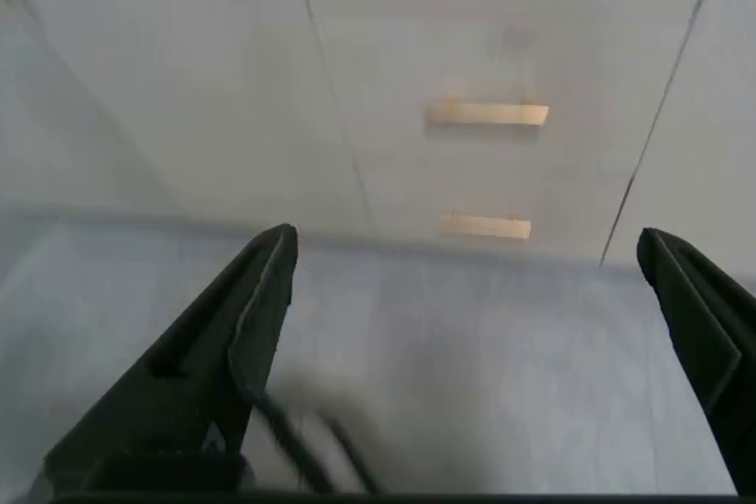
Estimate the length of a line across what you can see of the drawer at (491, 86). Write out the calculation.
Real size ≈ 37.7 cm
Edge pixels: (335, 86), (664, 86)
Size in pixels = 664 − 335 = 329 px
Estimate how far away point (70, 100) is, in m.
0.688
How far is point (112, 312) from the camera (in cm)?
93.1
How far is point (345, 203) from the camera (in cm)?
76.6
